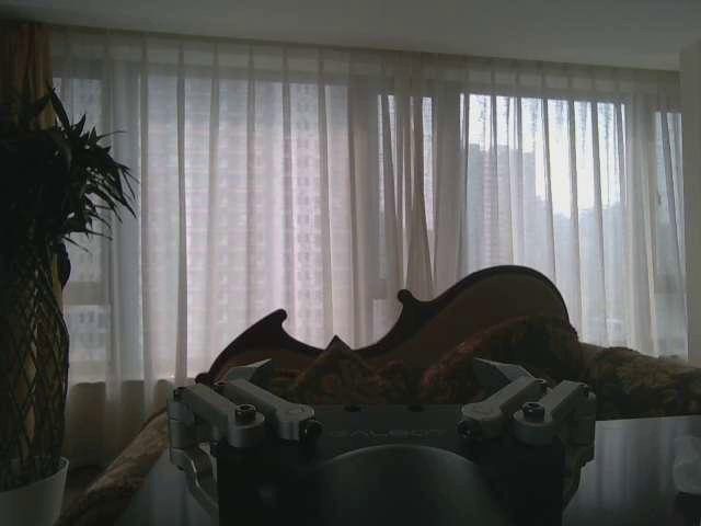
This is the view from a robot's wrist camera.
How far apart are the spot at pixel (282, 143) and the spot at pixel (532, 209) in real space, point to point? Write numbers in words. One hundred fifty-nine centimetres.
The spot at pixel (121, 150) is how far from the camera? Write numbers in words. Two hundred thirty-two centimetres.
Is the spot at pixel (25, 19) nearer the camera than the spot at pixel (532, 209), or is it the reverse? The spot at pixel (25, 19).
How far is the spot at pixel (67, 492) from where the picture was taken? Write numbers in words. Two hundred four centimetres.
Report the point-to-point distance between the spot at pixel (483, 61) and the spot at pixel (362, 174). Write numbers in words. One hundred eight centimetres.
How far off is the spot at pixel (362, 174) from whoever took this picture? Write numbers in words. Two hundred fifty-two centimetres.
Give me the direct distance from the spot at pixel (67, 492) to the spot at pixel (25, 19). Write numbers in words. Two hundred thirty-one centimetres.
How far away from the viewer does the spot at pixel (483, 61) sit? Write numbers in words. Two hundred sixty-eight centimetres.
